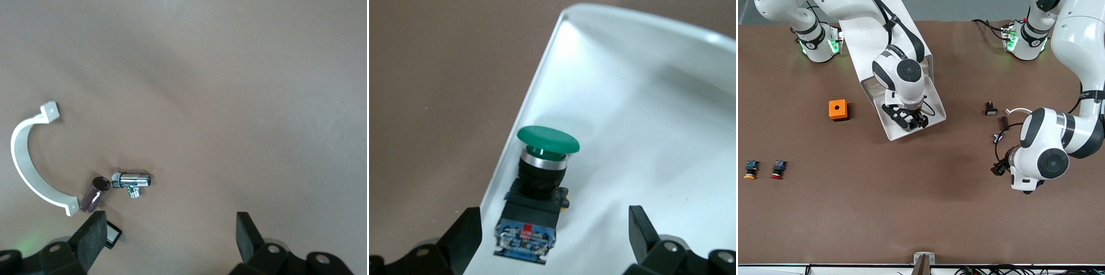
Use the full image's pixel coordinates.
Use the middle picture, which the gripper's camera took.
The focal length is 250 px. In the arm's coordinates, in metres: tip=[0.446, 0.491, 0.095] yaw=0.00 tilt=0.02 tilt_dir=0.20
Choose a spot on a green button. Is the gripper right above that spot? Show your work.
Green button: pixel (540, 187)
Where the gripper would land: (554, 210)
Gap right in the image ≈ -0.008 m
Gap up in the image ≈ 0.018 m
Image right, in the arm's axes = (cos(yaw), sin(yaw)) = (cos(0.00), sin(0.00)) = (1.000, 0.000)
Image up, in the arm's axes = (-sin(yaw), cos(yaw)) = (0.000, 1.000)
Move = gap right * image right + gap up * image up = -0.008 * (1.000, 0.000) + 0.018 * (0.000, 1.000) = (-0.008, 0.018) m
New position = tip + move = (0.446, 0.491) + (-0.008, 0.018) = (0.438, 0.509) m
Distance to move = sqrt((-0.008)^2 + 0.018^2) = 0.01970 m
Lined up (within 0.02 m)? 0.01970 < 0.02, so yes
